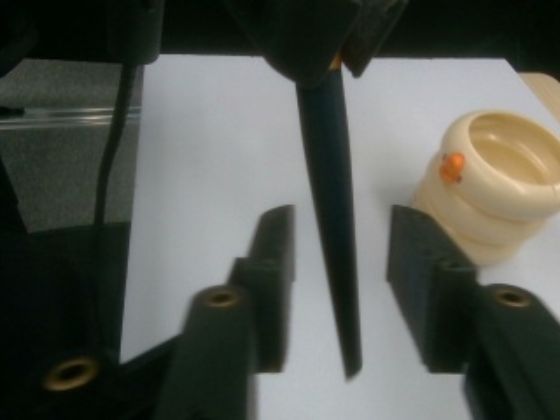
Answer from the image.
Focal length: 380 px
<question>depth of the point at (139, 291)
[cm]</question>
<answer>28.3 centimetres</answer>
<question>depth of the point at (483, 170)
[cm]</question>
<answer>25.2 centimetres</answer>
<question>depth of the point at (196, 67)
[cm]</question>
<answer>44.6 centimetres</answer>
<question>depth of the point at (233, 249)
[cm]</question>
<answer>30.9 centimetres</answer>
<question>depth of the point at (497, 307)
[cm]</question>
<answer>6.6 centimetres</answer>
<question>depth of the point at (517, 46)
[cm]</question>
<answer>127.3 centimetres</answer>
